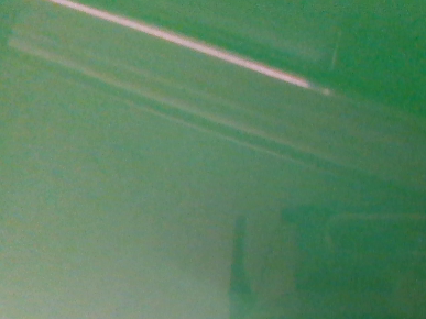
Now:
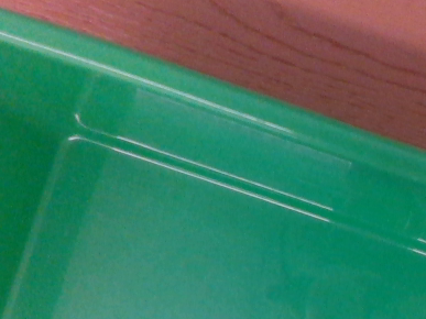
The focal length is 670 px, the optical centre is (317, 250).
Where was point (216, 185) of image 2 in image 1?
[150, 36]
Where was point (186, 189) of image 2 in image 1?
[92, 45]
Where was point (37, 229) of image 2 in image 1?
out of view
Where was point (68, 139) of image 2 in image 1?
out of view
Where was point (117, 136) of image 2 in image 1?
out of view
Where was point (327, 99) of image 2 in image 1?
out of view
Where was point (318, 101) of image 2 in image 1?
out of view
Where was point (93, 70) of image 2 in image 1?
out of view
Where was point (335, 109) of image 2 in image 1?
out of view
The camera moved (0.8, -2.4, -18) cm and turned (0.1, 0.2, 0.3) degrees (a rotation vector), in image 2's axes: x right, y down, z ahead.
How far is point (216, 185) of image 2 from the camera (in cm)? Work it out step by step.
Same point in image 1: (150, 36)
Lens distortion: small
Corrected for the turn = (150, 36) rotated by (-0.1, -0.2, -0.3) degrees = (146, 38)
Shift in y = 38 - 185 = -147 px
Pixels from centre = 38 - 250 = -212 px
Depth = (focal length · move down - pixels from centre · move ahead) / shift = (670 · (-2.4) - (-212) · (-18)) / (-147) = (-1608 - 3816) / (-147) = -5424 / (-147) = 36.9 cm
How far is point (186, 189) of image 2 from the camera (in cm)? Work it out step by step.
Same point in image 1: (92, 45)
Lens distortion: small
Corrected for the turn = (92, 45) rotated by (-0.1, -0.2, -0.3) degrees = (88, 47)
Shift in y = 47 - 189 = -142 px
Pixels from centre = 47 - 250 = -203 px
Depth = (focal length · move down - pixels from centre · move ahead) / shift = (670 · (-2.4) - (-203) · (-18)) / (-142) = (-1608 - 3654) / (-142) = -5262 / (-142) = 37.1 cm
